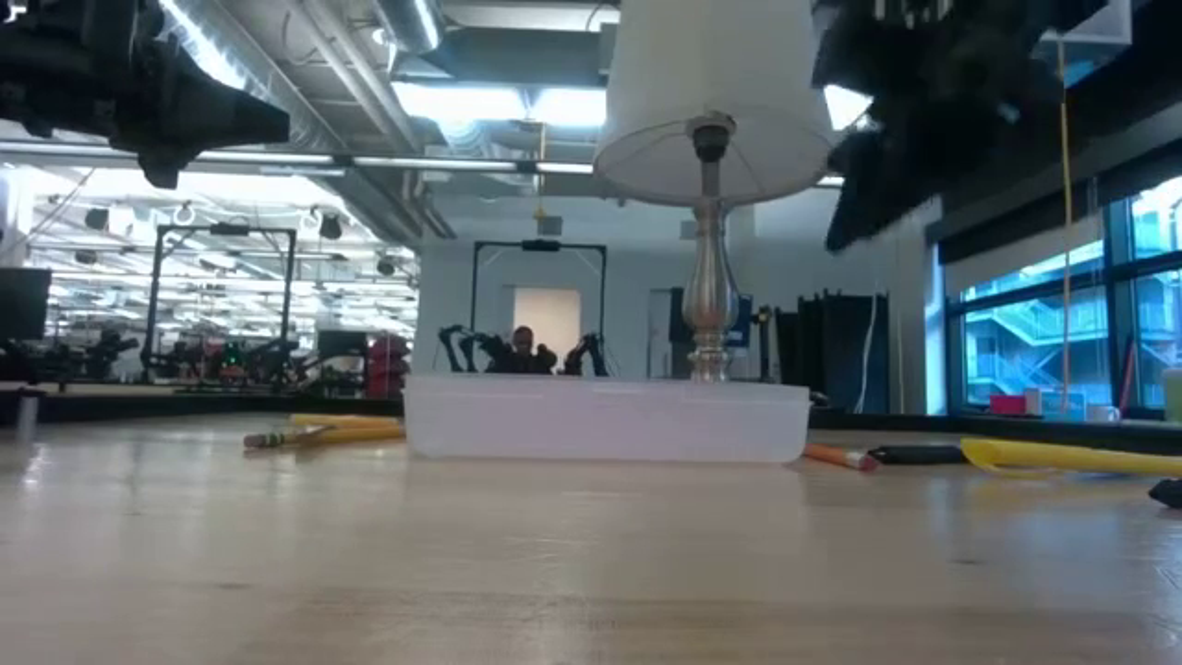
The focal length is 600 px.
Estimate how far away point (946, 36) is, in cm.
35.7
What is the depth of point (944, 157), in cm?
34.4
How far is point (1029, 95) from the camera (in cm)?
28.9
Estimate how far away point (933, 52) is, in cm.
35.3
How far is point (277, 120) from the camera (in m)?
0.43
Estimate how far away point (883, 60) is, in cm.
35.9
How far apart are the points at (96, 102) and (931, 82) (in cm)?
48.4
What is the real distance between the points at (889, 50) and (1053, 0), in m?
0.10
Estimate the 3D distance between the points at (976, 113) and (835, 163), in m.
0.11
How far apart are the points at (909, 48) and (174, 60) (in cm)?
44.8
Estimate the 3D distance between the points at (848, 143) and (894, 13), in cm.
11.8
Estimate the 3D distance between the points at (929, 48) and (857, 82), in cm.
4.4
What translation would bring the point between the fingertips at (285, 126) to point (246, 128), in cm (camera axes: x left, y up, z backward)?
1.4, -1.0, 2.6
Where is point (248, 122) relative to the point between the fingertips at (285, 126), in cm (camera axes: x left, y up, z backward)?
1.1, -0.7, 2.8
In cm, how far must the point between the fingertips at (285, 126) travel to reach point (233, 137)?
3.6
